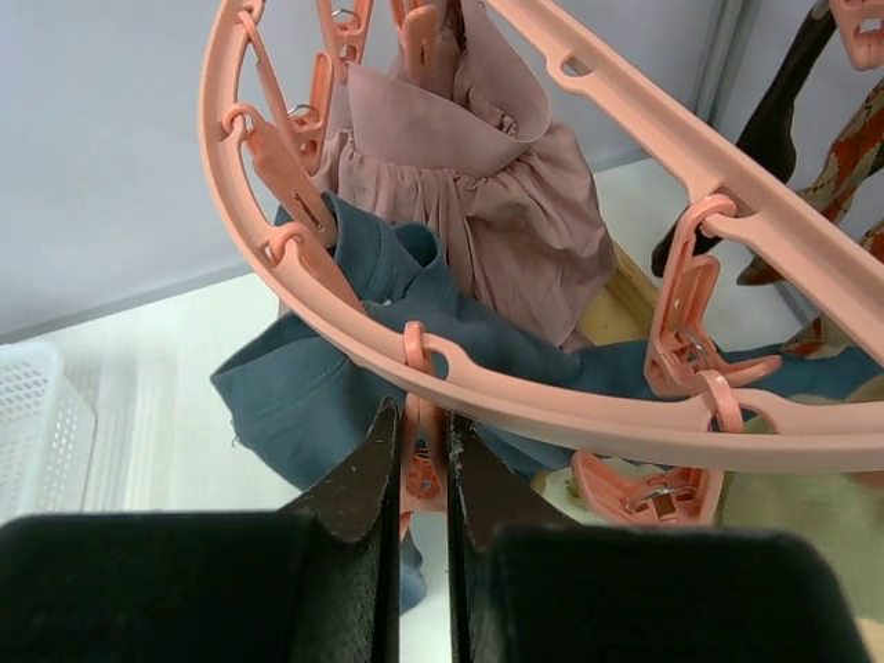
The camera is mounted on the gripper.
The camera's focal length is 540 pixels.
the big teal cloth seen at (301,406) left or right of hand - left
the big teal cloth depth value - 20 cm
fingertips to the dusty-pink garment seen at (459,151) - 20 cm
